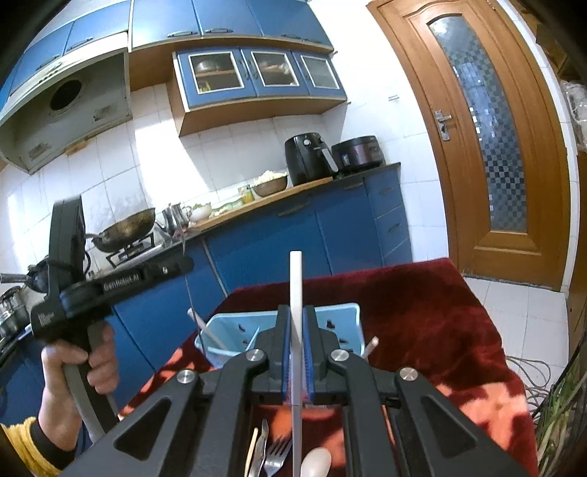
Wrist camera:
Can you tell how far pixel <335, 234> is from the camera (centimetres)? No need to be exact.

about 101 cm

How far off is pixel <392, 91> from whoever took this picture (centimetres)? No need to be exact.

about 102 cm

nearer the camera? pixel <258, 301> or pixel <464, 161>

pixel <258, 301>

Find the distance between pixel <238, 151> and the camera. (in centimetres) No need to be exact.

about 122 cm

